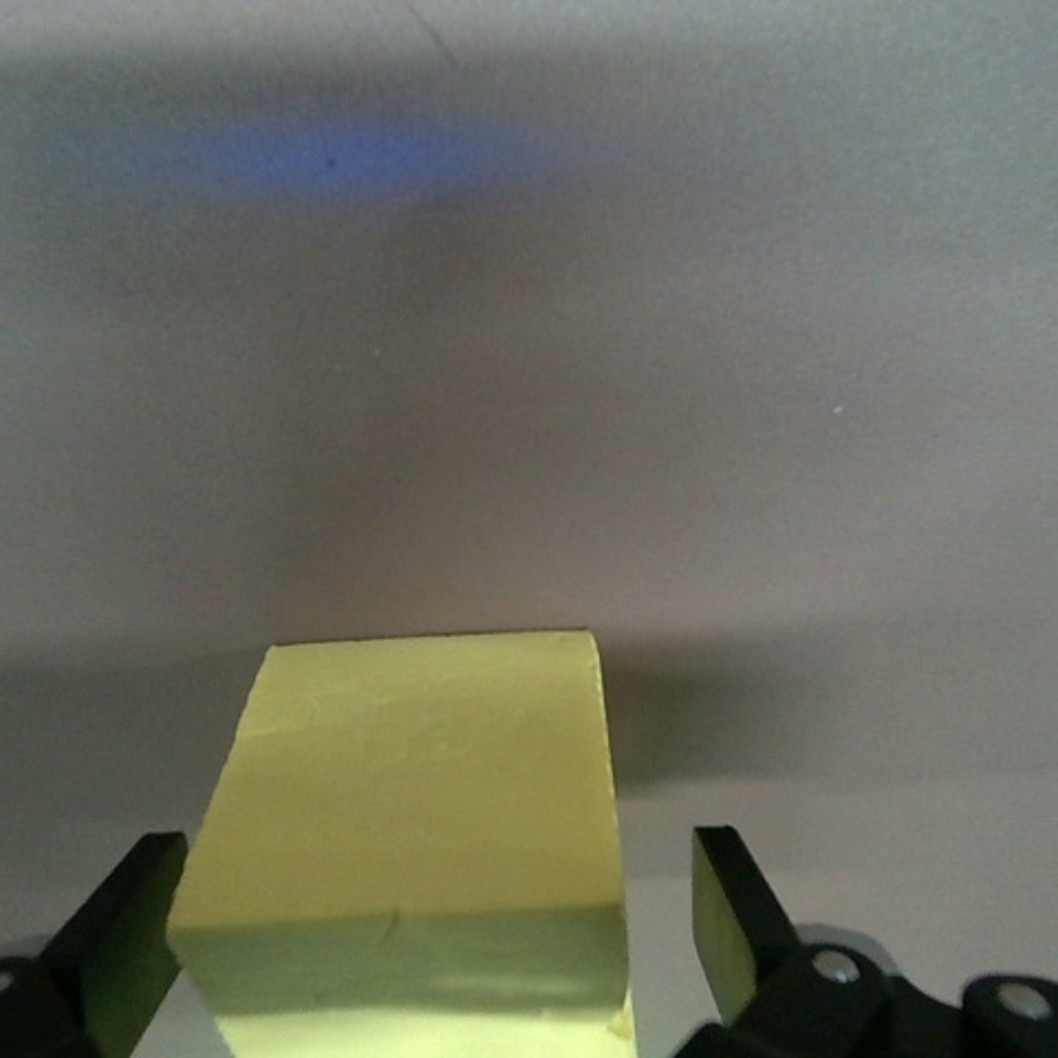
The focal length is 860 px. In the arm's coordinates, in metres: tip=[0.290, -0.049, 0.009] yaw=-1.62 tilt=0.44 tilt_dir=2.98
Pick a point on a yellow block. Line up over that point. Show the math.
Yellow block: pixel (417, 827)
Where the gripper would land: (449, 779)
Error right in the picture ~ 0.000 m
Error up in the picture ~ 0.038 m, ignoring height (the point only appears below the landing spot because of the viewpoint)
Picture right, in the arm's axes = (cos(yaw), sin(yaw)) = (cos(-1.62), sin(-1.62)) = (-0.049, -0.999)
Picture up, in the arm's axes = (-sin(yaw), cos(yaw)) = (0.999, -0.049)
Move = error right * picture right + error up * picture up = 0.000 * (-0.049, -0.999) + 0.038 * (0.999, -0.049) = (0.038, -0.002) m
Target = tip + move = (0.290, -0.049) + (0.038, -0.002) = (0.328, -0.051) m
Length of the move = sqrt(0.038**2 + (-0.002)**2) = 0.038 m
Lined up to begin with (within 0.02 m)? 0.038 >= 0.02, so no
